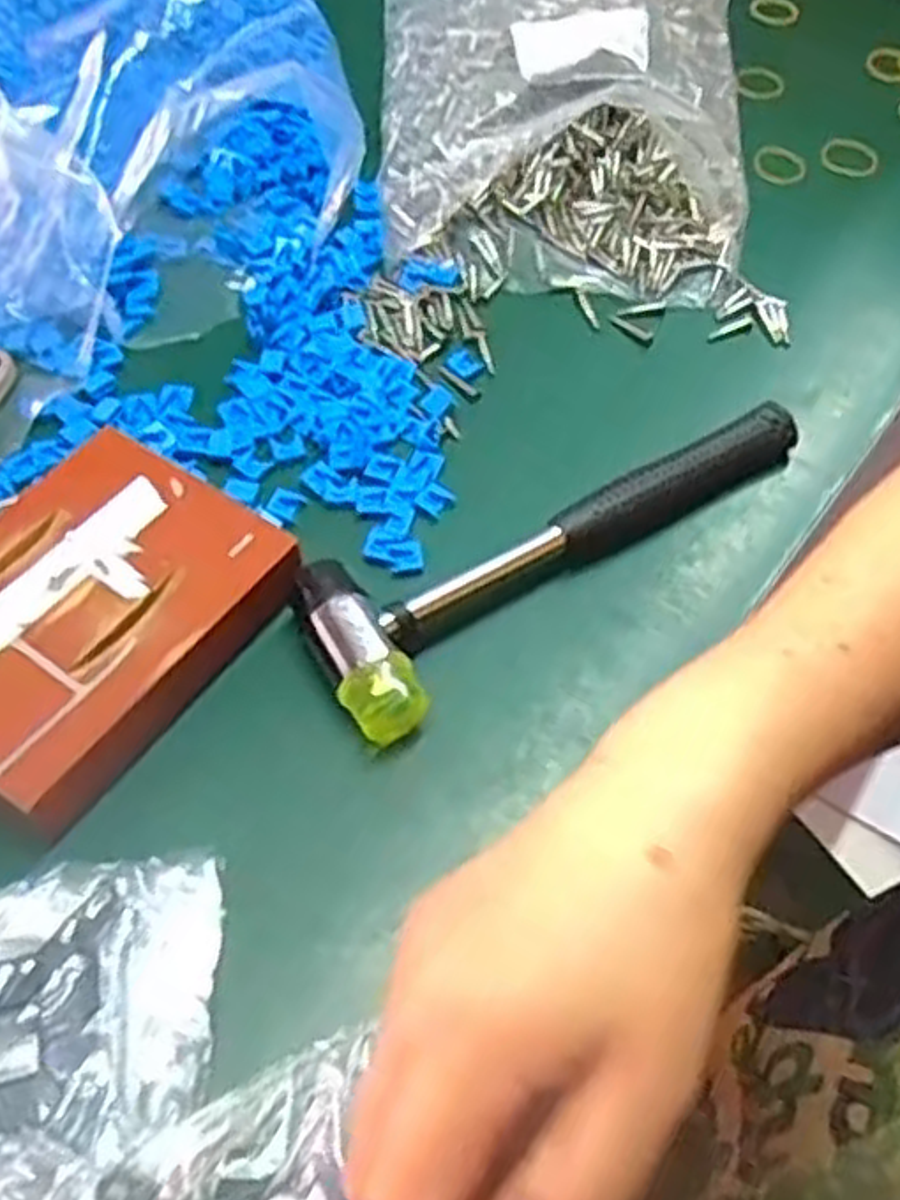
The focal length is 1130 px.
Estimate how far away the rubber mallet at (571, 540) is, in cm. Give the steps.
Edges: (345, 712), (775, 403)
Actual size ≈ 22.3 cm
Size in the image = √((775 − 345)² + (712 − 403)²) = 530 px
Depth = focal length × actual size / size in the image = 1130 × 22.3 / 530 = 47.5 cm
